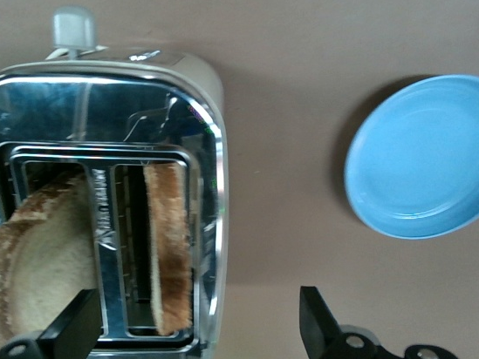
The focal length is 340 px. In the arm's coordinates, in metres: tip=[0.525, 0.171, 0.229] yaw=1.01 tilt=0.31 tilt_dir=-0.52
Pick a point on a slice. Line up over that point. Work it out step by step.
Slice: pixel (171, 274)
Going straight down, the gripper lands at: (206, 227)
Error right in the image ≈ -0.020 m
Error up in the image ≈ -0.014 m
Image right, in the arm's axes = (cos(yaw), sin(yaw)) = (cos(1.01), sin(1.01)) = (0.532, 0.847)
Image up, in the arm's axes = (-sin(yaw), cos(yaw)) = (-0.847, 0.532)
Move = error right × image right + error up × image up = -0.020 × (0.532, 0.847) + (-0.014) × (-0.847, 0.532) = (0.001, -0.024) m
Target = tip + move = (0.525, 0.171) + (0.001, -0.024) = (0.526, 0.147) m
Length of the move = √(0.001² + (-0.024)²) = 0.024 m
Lined up to begin with (within 0.02 m)? 0.024 ≥ 0.02, so no
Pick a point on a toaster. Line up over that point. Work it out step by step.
Toaster: pixel (111, 111)
Going straight down, the gripper lands at: (206, 227)
Error right in the image ≈ -0.049 m
Error up in the image ≈ 0.078 m
Image right, in the arm's axes = (cos(yaw), sin(yaw)) = (cos(1.01), sin(1.01)) = (0.532, 0.847)
Image up, in the arm's axes = (-sin(yaw), cos(yaw)) = (-0.847, 0.532)
Move = error right × image right + error up × image up = -0.049 × (0.532, 0.847) + 0.078 × (-0.847, 0.532) = (-0.092, 0.000) m
Target = tip + move = (0.525, 0.171) + (-0.092, 0.000) = (0.433, 0.171) m
Length of the move = √((-0.092)² + 0.000²) = 0.092 m
Lined up to begin with (within 0.02 m)? 0.092 ≥ 0.02, so no
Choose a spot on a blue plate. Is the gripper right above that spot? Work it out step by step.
Blue plate: pixel (423, 163)
Going straight down, the gripper lands at: (206, 227)
Error right in the image ≈ 0.249 m
Error up in the image ≈ -0.031 m (measured in the arm's xy plane; from this camera angle, the point appears above the landing spot)
Image right, in the arm's axes = (cos(yaw), sin(yaw)) = (cos(1.01), sin(1.01)) = (0.532, 0.847)
Image up, in the arm's axes = (-sin(yaw), cos(yaw)) = (-0.847, 0.532)
Move = error right × image right + error up × image up = 0.249 × (0.532, 0.847) + (-0.031) × (-0.847, 0.532) = (0.159, 0.194) m
Target = tip + move = (0.525, 0.171) + (0.159, 0.194) = (0.684, 0.365) m
Length of the move = √(0.159² + 0.194²) = 0.251 m
Lined up (within 0.02 m)? 0.251 ≥ 0.02, so no
